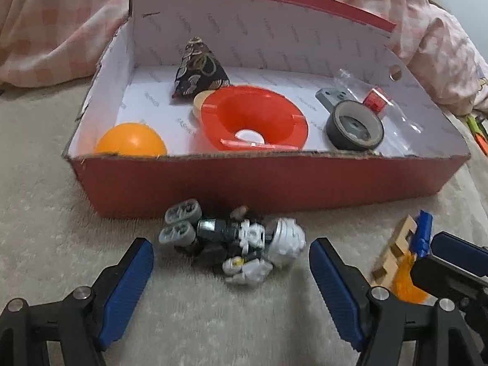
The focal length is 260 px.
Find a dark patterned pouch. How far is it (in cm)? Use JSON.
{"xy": [200, 71], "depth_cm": 18.0}
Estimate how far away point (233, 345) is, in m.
0.097
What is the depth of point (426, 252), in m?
0.127
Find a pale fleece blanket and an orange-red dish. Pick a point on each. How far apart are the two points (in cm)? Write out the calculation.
Pale fleece blanket: pixel (17, 227), depth ≈ 10.7 cm
Orange-red dish: pixel (254, 123), depth ≈ 17.7 cm
Gap in the image plane ≈ 15.5 cm
Depth gap = 17.7 - 10.7 = 7.0 cm
Distance = √(gap in the image plane² + depth gap²) = √(15.5² + 7.0²) = 17.0 cm
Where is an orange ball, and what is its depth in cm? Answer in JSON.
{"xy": [131, 144], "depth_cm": 11.3}
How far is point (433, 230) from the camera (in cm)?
15.5
